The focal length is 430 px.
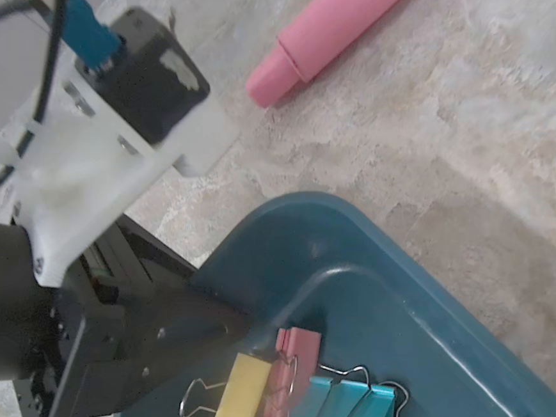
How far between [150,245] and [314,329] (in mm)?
97

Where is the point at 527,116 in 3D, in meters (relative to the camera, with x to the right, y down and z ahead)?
(0.143, -0.051, 0.234)

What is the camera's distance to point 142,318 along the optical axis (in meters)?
0.19

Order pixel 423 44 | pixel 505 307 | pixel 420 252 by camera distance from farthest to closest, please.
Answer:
pixel 423 44
pixel 420 252
pixel 505 307

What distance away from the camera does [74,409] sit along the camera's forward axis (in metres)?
0.18

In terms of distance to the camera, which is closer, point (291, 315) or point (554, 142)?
point (554, 142)

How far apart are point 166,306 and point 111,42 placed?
94mm

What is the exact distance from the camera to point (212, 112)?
0.617 ft

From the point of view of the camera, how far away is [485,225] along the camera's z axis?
0.22 metres

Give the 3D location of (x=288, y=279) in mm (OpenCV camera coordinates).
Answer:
(7, 41, 262)

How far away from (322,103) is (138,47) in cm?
17.0

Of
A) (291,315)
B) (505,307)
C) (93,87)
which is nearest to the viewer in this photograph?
(93,87)

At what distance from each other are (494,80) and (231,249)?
0.594 ft

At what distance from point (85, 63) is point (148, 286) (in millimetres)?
76

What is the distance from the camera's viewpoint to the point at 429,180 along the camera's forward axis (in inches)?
10.01

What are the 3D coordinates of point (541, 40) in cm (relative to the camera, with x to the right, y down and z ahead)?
(15.7, -9.5, 24.8)

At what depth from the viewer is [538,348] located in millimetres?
184

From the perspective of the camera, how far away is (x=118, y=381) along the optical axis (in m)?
0.18

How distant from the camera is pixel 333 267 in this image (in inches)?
10.23

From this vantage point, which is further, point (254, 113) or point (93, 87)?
point (254, 113)

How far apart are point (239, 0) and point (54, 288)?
30.3 cm

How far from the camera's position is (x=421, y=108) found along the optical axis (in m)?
0.28

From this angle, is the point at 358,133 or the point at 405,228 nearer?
the point at 405,228
